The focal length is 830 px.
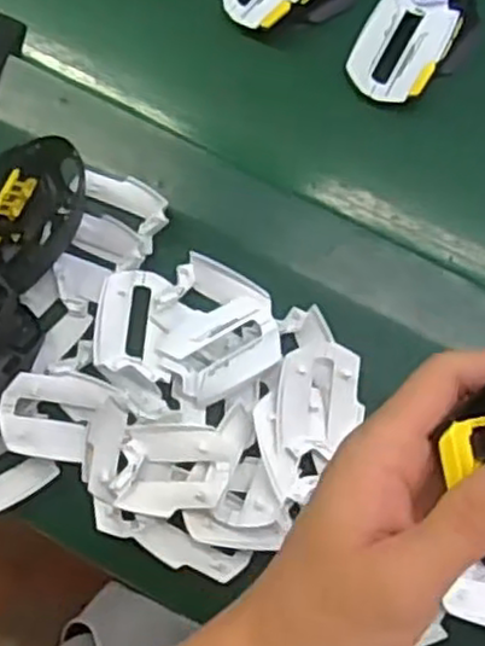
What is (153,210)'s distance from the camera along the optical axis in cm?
59.4

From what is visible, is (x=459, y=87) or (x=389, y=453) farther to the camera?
(x=459, y=87)

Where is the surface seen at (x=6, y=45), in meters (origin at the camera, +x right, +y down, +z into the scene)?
(-0.183, -0.215, 0.641)

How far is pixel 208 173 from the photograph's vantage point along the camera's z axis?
61.4cm

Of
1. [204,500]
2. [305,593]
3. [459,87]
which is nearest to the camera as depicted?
[305,593]

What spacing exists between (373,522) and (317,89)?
423mm

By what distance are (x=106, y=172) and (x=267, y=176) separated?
11.9 centimetres

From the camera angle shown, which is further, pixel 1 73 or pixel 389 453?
pixel 1 73

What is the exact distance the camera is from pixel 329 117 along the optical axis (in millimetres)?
617

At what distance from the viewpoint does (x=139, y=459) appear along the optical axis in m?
0.574

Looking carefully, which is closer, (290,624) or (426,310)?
(290,624)

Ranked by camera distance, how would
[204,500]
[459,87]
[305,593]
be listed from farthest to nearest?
[459,87], [204,500], [305,593]

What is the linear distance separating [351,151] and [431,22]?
10.5cm

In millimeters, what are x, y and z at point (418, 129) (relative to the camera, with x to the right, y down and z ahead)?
(130, -143, 614)

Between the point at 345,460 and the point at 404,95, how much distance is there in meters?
0.389

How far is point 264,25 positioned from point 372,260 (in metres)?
0.192

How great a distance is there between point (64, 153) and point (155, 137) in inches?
2.94

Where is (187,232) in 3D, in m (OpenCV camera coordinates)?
(-0.039, -0.065, 0.594)

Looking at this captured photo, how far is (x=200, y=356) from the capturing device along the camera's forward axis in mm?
580

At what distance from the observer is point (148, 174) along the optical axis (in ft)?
1.989

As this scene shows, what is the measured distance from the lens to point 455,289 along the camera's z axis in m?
0.576

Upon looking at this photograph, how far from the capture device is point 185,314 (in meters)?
0.586

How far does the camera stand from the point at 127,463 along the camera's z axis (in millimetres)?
576
